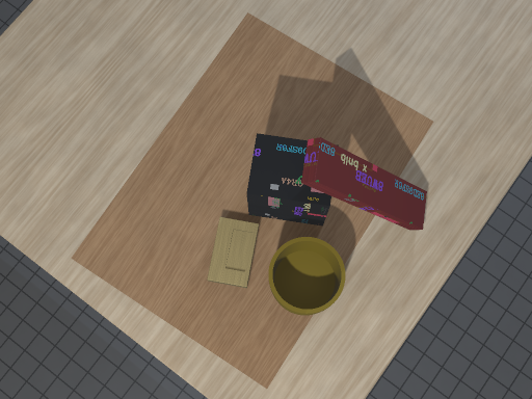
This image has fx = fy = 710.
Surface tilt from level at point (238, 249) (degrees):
0 deg
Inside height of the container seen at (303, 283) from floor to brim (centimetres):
5.2 centimeters
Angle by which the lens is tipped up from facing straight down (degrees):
14 deg
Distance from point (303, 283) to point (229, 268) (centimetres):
9.5 centimeters
